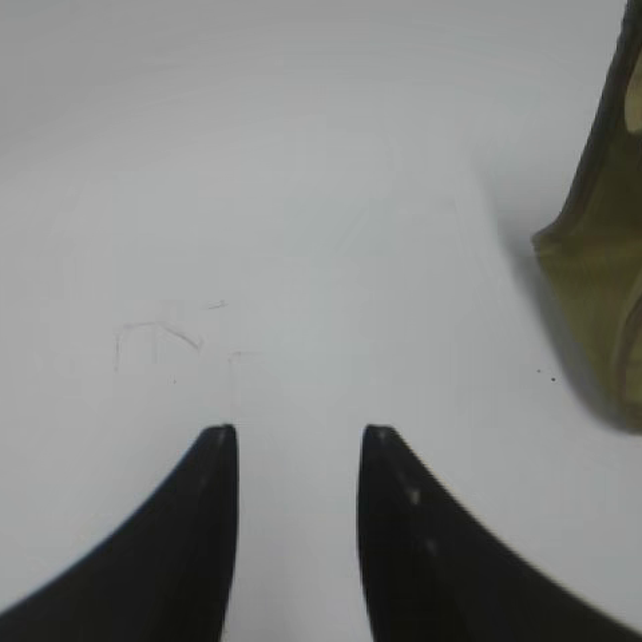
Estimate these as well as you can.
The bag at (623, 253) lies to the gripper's right.
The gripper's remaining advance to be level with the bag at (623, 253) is 25.3 centimeters.
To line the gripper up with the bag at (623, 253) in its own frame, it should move 18.3 centimeters right and 3.1 centimeters down.
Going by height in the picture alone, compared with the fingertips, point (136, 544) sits lower.
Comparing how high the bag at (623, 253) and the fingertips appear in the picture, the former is higher.
